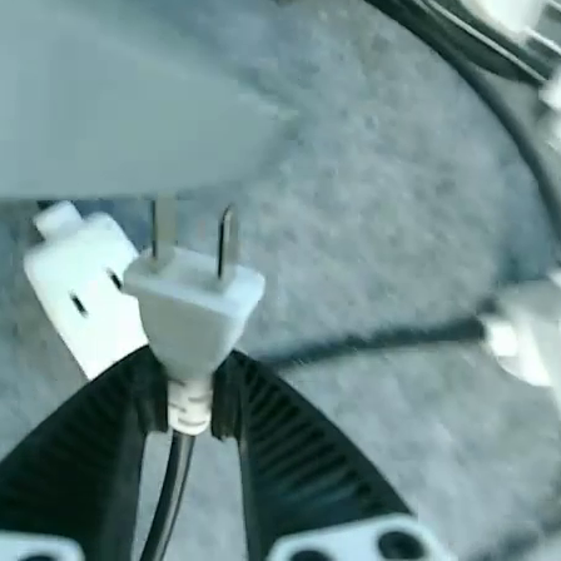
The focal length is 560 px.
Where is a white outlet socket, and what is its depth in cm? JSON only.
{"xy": [82, 288], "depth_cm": 15.7}
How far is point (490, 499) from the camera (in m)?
0.20
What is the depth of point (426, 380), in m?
0.19
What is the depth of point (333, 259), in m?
0.19
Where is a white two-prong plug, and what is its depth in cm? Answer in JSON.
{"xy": [192, 298], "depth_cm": 10.1}
